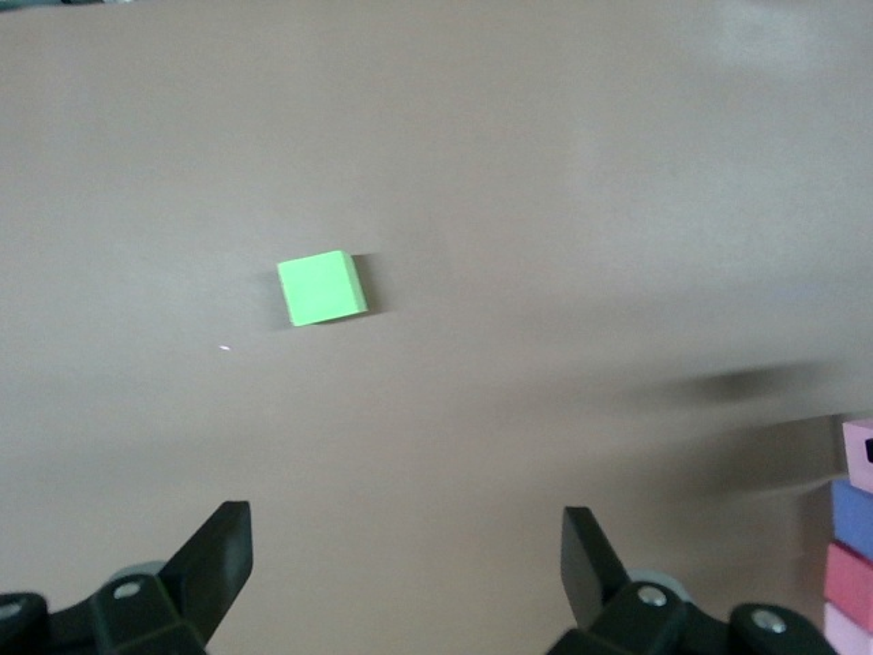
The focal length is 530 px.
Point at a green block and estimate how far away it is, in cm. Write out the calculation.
Location: (323, 287)
Endpoints: (315, 256), (329, 321)
Size in pixels = sqrt((329 - 315)^2 + (321 - 256)^2) = 66 px
Physical size ≈ 6.0 cm
Distance from the camera = focal length * physical size / size in pixels = 530 * 6.0 / 66 = 48.2 cm
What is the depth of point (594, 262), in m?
0.54
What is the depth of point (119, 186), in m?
0.53
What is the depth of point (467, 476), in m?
0.55
